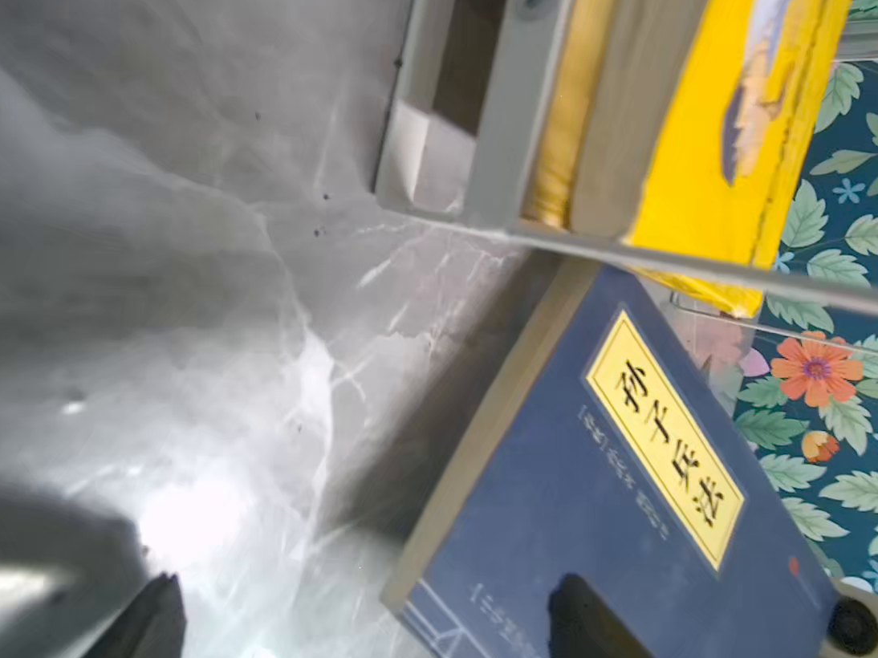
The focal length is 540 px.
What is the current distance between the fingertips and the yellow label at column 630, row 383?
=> around 105 mm
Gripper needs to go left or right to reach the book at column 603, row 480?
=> right
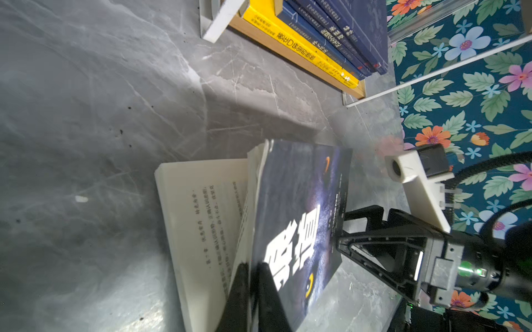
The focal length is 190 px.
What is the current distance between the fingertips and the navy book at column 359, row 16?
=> around 240 mm
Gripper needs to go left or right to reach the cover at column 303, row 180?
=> right
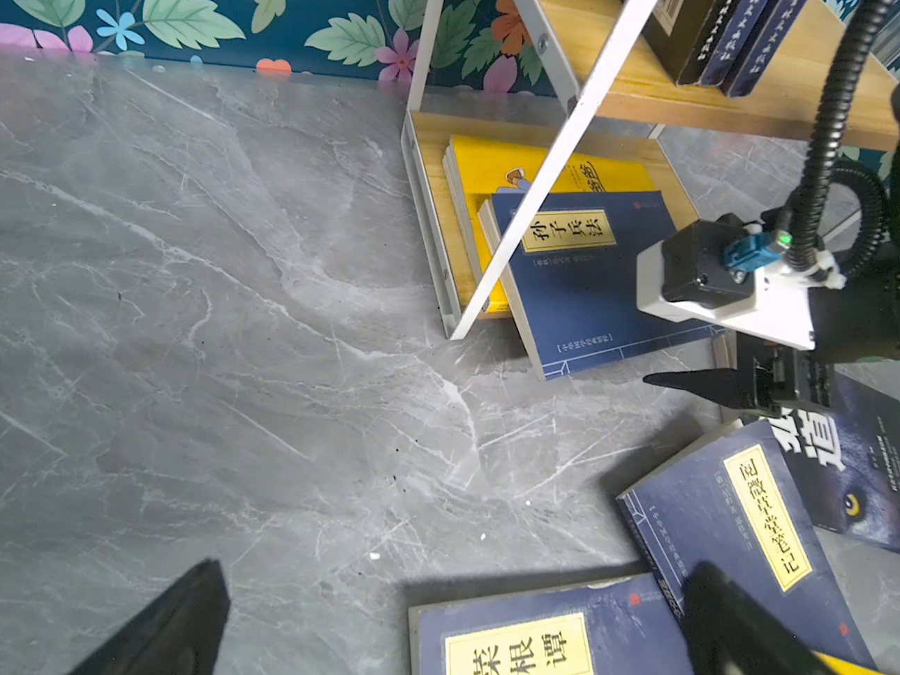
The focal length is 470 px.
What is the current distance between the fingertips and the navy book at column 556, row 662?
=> around 226 mm
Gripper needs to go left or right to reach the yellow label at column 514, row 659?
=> right
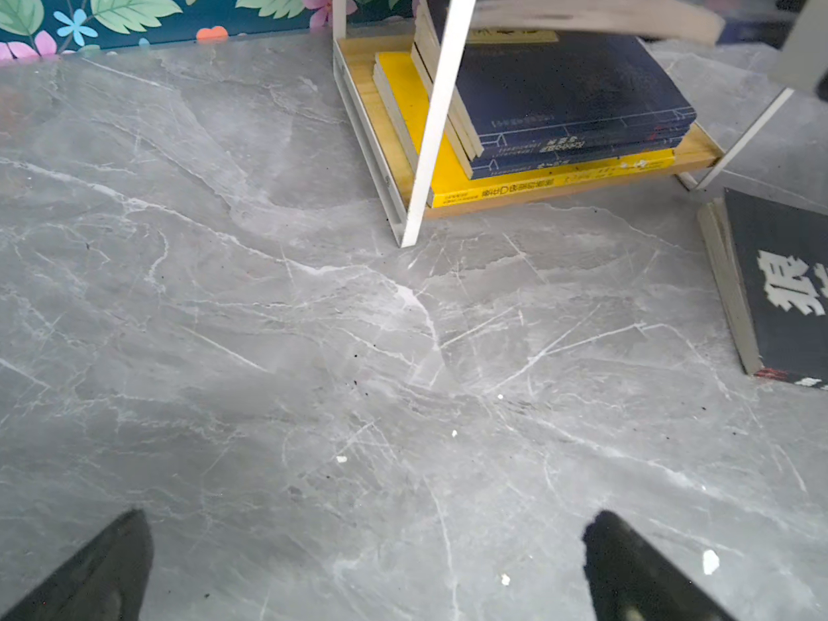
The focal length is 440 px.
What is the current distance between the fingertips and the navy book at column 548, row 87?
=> around 311 mm
